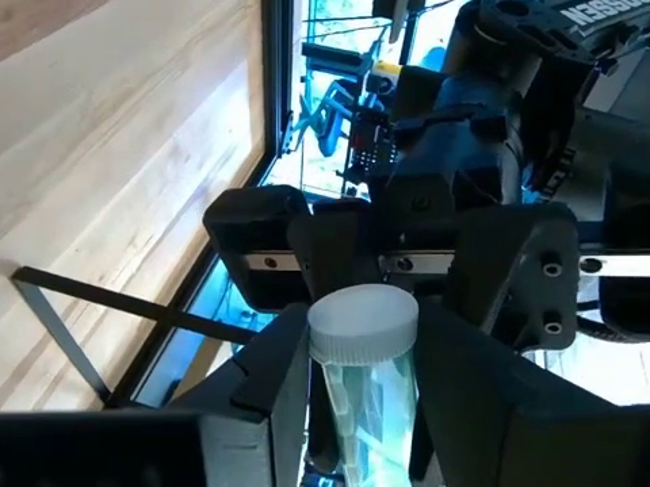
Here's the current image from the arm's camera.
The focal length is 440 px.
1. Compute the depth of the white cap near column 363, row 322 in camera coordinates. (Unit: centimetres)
9.8 cm
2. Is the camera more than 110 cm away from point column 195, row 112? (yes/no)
No
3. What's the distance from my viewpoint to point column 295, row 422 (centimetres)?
8.0 cm
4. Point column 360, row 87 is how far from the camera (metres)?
2.280 m
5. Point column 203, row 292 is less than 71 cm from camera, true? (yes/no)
Yes
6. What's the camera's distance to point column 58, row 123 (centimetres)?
28.7 cm
